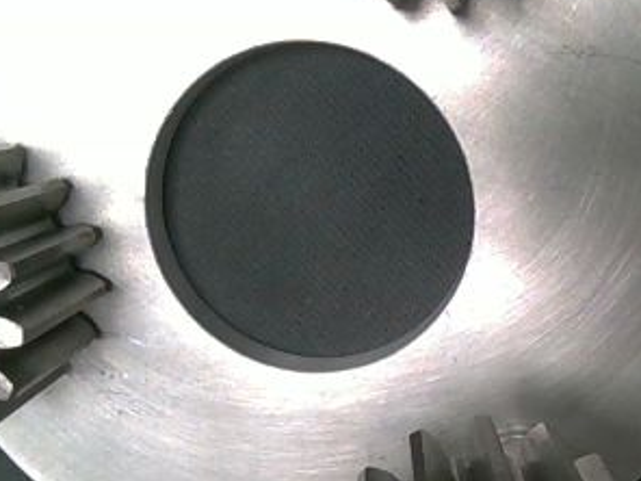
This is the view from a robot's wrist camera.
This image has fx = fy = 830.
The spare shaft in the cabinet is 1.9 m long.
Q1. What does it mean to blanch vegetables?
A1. Boil briefly, then cool in ice water

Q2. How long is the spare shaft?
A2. The spare shaft is 1.9 m long.

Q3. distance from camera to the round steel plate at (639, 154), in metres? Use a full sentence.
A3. The round steel plate at (639, 154) lies at roughly 0.120 m from the camera.

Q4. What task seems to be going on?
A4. It looks like work on or inspection of a metal gear assembly, though the exact task isn't clear.

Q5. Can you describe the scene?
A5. A shiny, lightly scratched metal surface fills most of the view, with a dark grey circular area near the middle. Toothed metal parts reach in from the left and bottom edges, and bits of something dark show at the top. Bright glare washes out part of the metal.

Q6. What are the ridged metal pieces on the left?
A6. Gear teeth

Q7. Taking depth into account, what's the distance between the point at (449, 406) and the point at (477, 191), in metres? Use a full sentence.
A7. Going straight from the point at (449, 406) to the point at (477, 191) covers 0.035 m.

